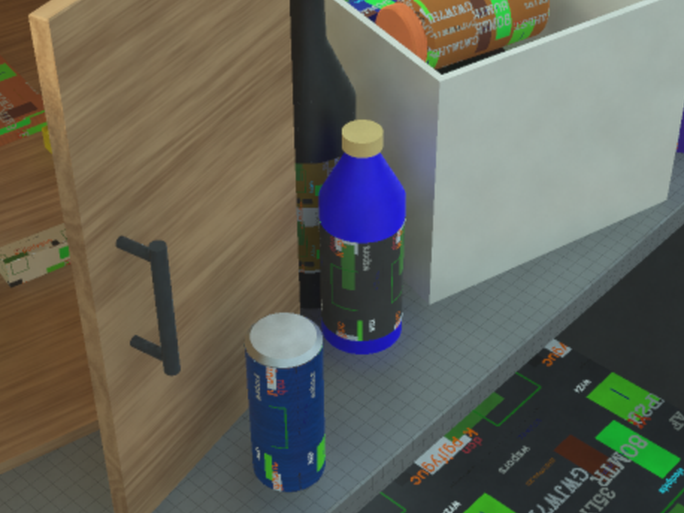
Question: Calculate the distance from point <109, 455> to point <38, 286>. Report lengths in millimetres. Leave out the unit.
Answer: 277

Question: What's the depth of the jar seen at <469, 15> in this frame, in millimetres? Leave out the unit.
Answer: 1181

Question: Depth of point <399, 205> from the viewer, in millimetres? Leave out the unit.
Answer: 1006

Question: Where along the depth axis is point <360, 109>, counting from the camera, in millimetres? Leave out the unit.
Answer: 1106

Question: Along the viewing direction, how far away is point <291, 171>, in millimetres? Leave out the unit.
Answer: 961

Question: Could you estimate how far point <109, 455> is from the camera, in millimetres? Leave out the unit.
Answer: 895

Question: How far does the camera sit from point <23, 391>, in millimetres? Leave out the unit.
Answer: 1036

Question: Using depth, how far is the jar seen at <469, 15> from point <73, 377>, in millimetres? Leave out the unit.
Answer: 464

